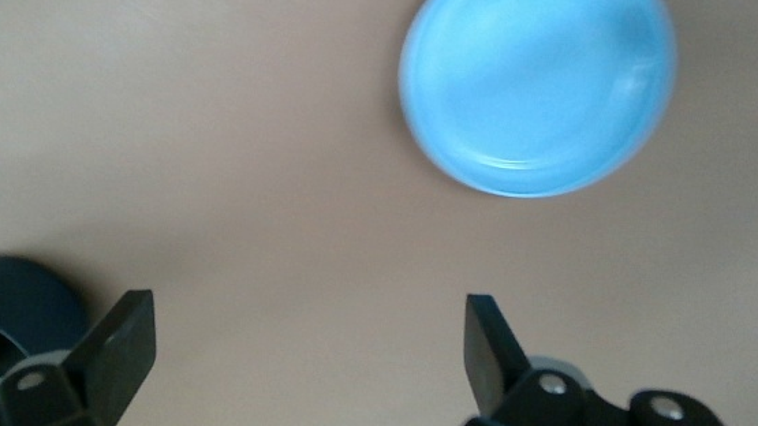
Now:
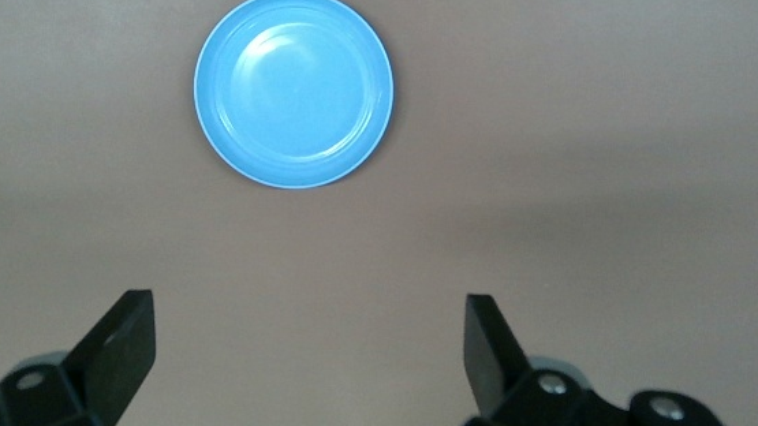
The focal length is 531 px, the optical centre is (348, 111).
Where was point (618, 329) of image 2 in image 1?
out of view
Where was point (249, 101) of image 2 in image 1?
[471, 98]
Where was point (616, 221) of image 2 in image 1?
out of view
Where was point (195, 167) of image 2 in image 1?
[416, 187]
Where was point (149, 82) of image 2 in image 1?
[338, 102]
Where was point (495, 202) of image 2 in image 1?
out of view
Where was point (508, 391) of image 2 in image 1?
on the gripper
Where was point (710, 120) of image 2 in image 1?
out of view
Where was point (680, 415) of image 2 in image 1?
on the gripper
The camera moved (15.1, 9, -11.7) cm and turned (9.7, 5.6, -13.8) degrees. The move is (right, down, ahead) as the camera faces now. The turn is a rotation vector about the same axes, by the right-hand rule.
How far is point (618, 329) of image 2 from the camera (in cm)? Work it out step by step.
Same point in image 1: out of view, so can't triangulate
Estimated depth ~ 56.8 cm
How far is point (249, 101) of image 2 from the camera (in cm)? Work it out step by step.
Same point in image 1: (471, 98)
Lens distortion: small
Corrected for the turn = (471, 98) rotated by (-9.7, -5.6, 13.8) degrees = (408, 211)
Shift in x = 408 - 249 = 159 px
Pixels from centre = 408 - 348 = 60 px
Depth = (focal length * move right - pixels from centre * move ahead) / shift = (531 * 15.1 - 60 * (-11.7)) / 159 = (8018.1 - (-702)) / 159 = 8720.1 / 159 = 54.8 cm
